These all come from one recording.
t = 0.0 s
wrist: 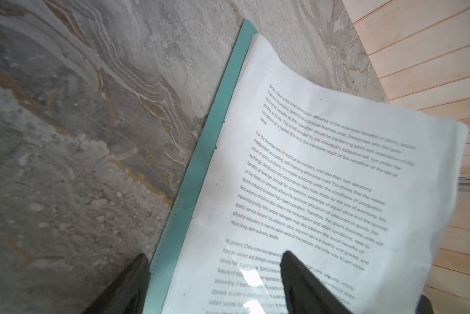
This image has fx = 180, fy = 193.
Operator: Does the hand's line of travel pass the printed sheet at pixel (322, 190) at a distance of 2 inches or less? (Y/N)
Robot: N
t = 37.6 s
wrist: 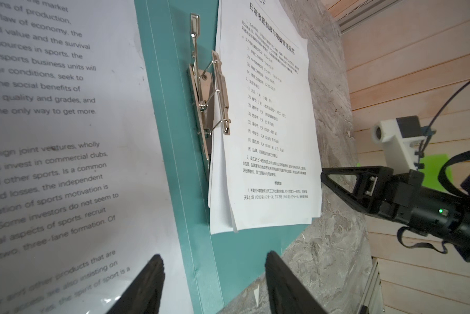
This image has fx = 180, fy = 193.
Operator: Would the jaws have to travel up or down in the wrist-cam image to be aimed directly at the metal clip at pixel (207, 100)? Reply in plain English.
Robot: In the gripper's camera frame, the direction toward the metal clip at pixel (207, 100) is up.
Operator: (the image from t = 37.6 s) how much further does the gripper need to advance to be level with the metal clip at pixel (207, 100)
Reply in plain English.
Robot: For the fingertips to be even with the metal clip at pixel (207, 100), the arm must advance 4.2 inches.
